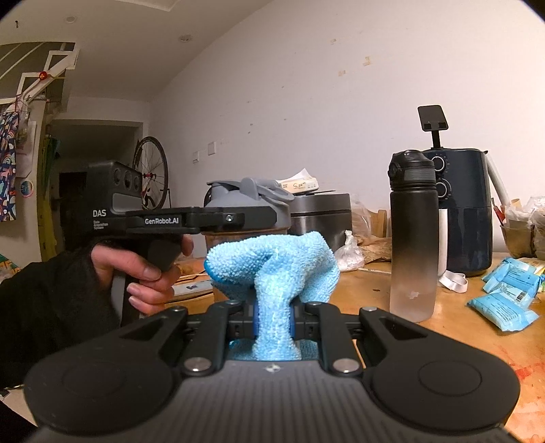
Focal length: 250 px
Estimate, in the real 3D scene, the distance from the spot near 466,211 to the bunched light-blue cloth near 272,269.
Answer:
About 54.1 centimetres
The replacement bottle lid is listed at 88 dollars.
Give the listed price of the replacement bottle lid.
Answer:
88 dollars
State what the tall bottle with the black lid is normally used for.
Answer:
Holding drinks
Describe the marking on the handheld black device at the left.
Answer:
Small white lettering
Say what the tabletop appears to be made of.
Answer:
Wood
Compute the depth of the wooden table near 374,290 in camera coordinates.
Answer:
About 48.2 centimetres
